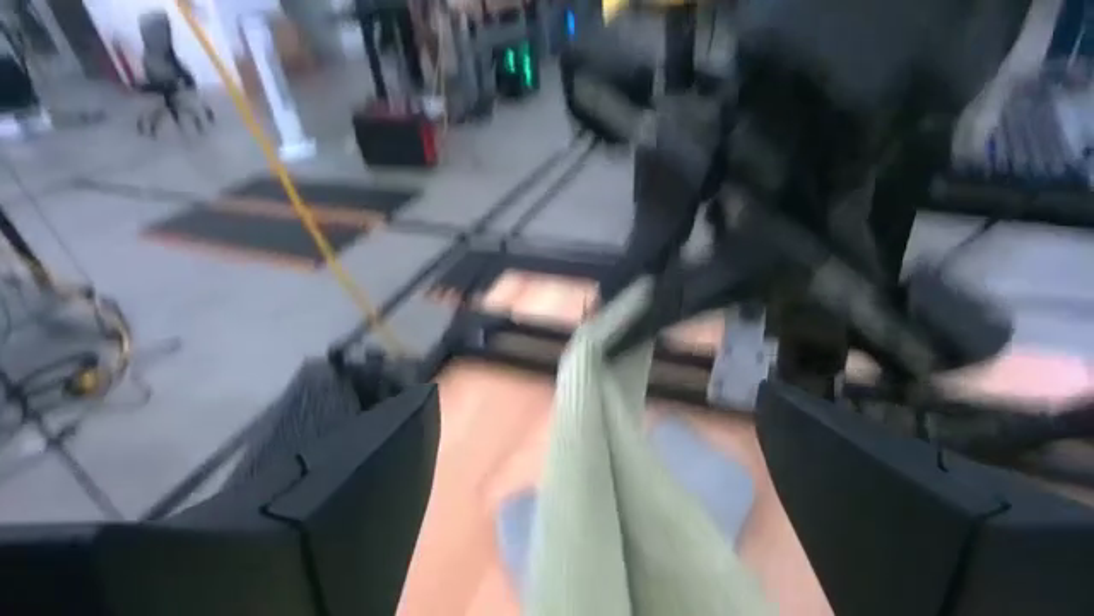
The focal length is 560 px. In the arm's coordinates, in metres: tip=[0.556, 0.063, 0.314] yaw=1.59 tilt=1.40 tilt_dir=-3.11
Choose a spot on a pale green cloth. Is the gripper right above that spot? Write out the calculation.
Pale green cloth: pixel (633, 553)
Where the gripper would land: (608, 590)
Error right in the image ≈ 0.008 m
Error up in the image ≈ 0.016 m
Image right, in the arm's axes = (cos(yaw), sin(yaw)) = (cos(1.59), sin(1.59)) = (-0.019, 1.000)
Image up, in the arm's axes = (-sin(yaw), cos(yaw)) = (-1.000, -0.019)
Move = error right × image right + error up × image up = 0.008 × (-0.019, 1.000) + 0.016 × (-1.000, -0.019) = (-0.016, 0.008) m
Target = tip + move = (0.556, 0.063) + (-0.016, 0.008) = (0.540, 0.071) m
Length of the move = √((-0.016)² + 0.008²) = 0.018 m
Lined up (within 0.02 m)? 0.018 < 0.02, so yes
